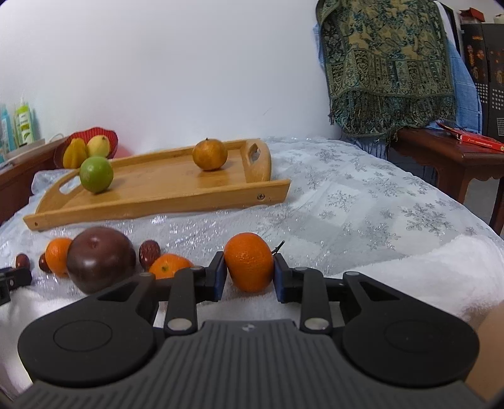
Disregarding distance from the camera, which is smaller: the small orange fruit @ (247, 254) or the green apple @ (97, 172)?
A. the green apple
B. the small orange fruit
B
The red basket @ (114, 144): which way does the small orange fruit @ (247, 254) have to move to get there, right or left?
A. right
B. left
B
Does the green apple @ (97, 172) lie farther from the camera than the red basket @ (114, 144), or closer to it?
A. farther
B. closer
B
